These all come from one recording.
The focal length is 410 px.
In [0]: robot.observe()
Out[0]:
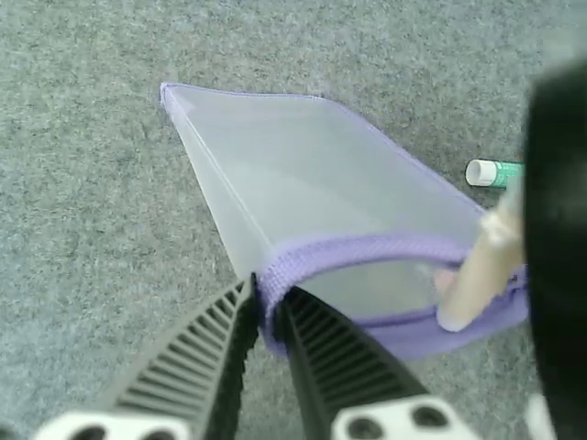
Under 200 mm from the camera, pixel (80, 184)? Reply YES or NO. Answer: NO
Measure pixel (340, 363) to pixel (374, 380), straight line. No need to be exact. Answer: 10 mm
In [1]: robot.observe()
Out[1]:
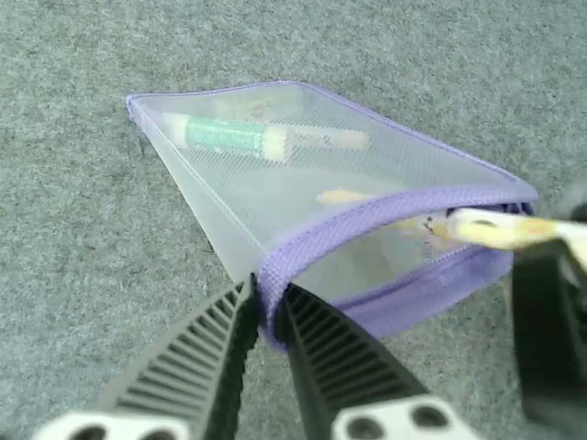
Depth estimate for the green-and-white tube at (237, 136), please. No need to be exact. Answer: 233 mm
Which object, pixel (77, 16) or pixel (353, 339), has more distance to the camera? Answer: pixel (77, 16)
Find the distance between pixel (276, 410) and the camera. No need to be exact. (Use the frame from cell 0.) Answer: 272 mm
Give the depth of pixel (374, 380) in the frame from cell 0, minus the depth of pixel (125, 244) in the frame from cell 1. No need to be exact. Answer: -184 mm
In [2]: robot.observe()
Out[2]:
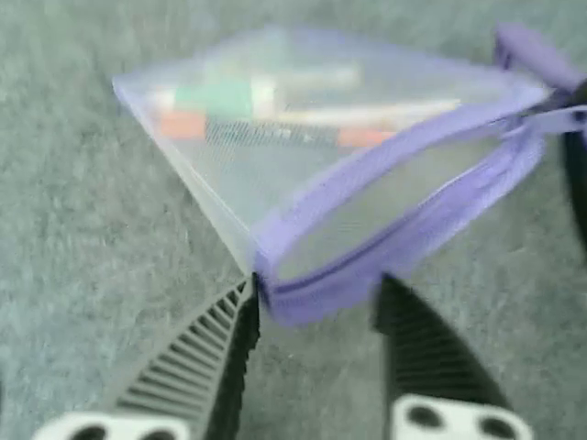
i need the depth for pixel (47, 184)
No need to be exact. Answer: 267 mm
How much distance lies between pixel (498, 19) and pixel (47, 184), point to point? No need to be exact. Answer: 363 mm
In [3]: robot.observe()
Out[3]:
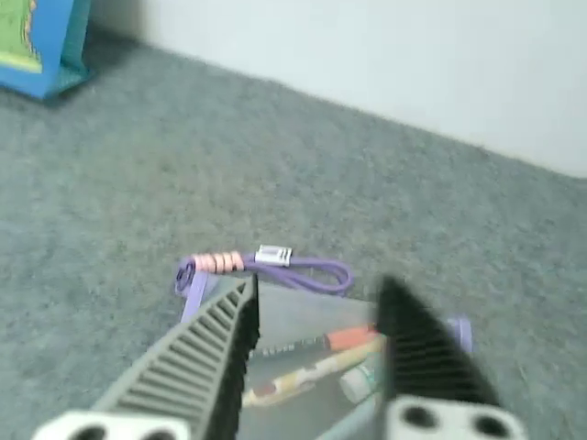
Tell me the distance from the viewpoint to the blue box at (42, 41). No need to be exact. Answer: 405 mm
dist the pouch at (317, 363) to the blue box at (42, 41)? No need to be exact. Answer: 398 mm
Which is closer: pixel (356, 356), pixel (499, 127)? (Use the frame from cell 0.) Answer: pixel (356, 356)
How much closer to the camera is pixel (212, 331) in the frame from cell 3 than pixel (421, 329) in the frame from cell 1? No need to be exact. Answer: 204 mm
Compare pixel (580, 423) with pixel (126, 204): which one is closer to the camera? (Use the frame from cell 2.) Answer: pixel (126, 204)
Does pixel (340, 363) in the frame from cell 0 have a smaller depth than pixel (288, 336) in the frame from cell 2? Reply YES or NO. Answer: YES
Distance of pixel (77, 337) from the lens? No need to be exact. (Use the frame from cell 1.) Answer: 256 mm
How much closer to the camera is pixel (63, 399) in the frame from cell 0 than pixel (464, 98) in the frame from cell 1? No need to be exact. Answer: 97 mm
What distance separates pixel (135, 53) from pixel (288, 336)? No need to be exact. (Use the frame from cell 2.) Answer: 221 mm
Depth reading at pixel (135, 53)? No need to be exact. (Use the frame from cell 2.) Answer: 282 mm
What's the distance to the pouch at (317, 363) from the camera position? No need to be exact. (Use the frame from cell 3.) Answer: 309 mm
